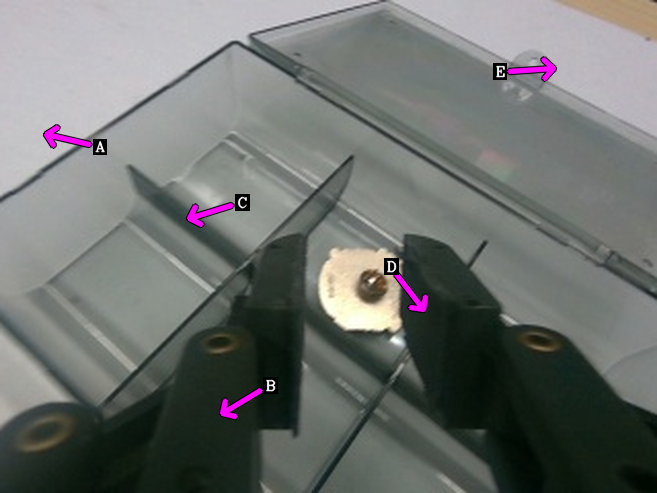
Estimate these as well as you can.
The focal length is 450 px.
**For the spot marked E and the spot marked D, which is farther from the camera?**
The more distant is the spot marked E.

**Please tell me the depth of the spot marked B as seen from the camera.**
Roughly 5.6 cm.

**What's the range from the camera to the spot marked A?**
It's about 19.9 cm away.

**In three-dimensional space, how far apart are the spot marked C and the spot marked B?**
Looks like 13.6 cm.

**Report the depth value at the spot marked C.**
Roughly 18.1 cm.

